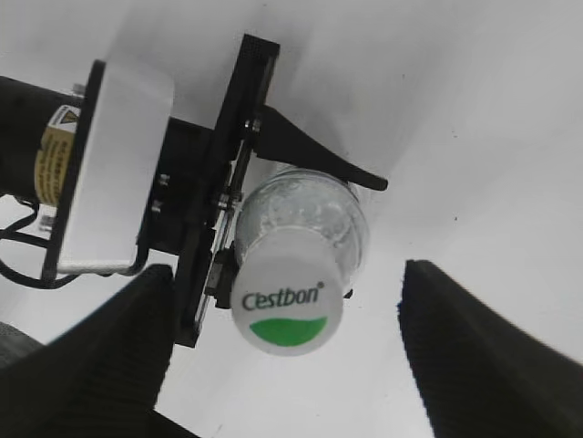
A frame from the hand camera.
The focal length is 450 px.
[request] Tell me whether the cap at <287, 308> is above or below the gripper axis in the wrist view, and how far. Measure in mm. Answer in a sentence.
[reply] Move 3 mm down.
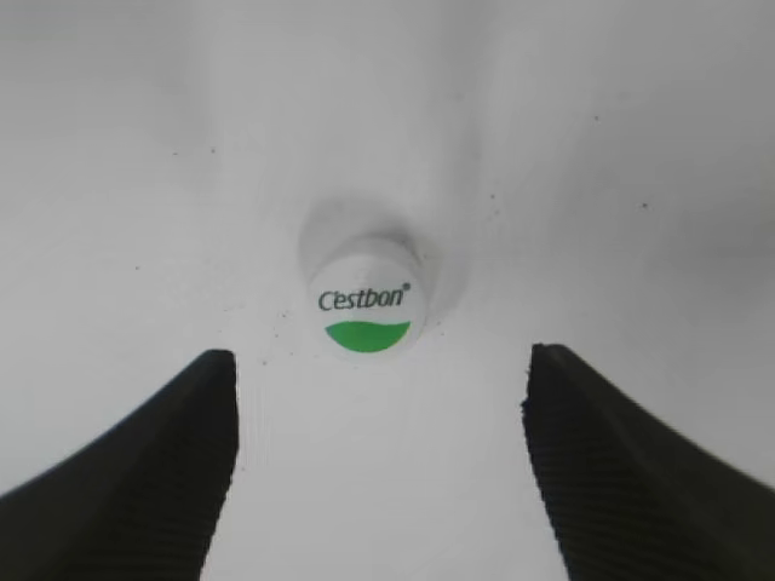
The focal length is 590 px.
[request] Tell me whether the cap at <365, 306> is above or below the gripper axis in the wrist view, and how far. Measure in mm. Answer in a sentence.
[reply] Move 11 mm up.
